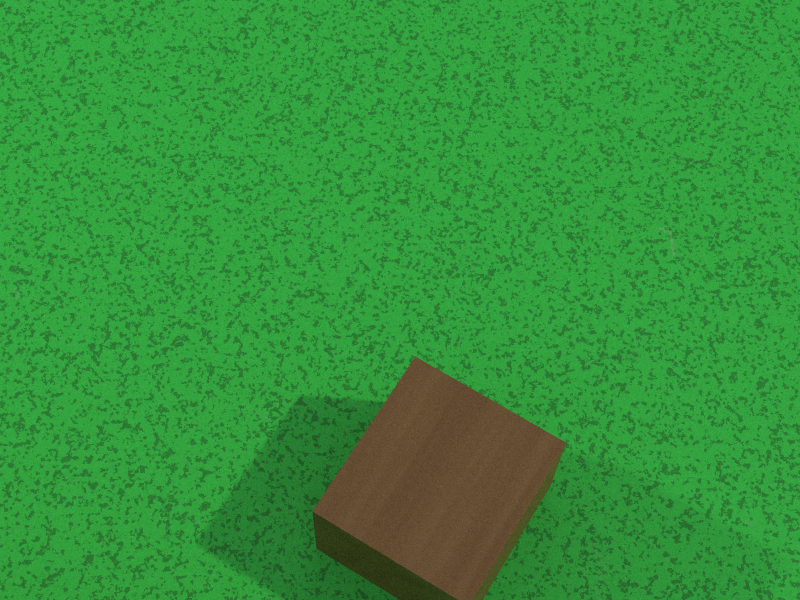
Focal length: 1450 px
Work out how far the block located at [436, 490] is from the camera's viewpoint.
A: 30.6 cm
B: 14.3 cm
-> A
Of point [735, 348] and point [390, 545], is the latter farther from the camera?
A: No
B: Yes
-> A
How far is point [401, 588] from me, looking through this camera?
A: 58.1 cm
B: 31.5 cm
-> B
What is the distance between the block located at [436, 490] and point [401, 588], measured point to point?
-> 2.5 cm
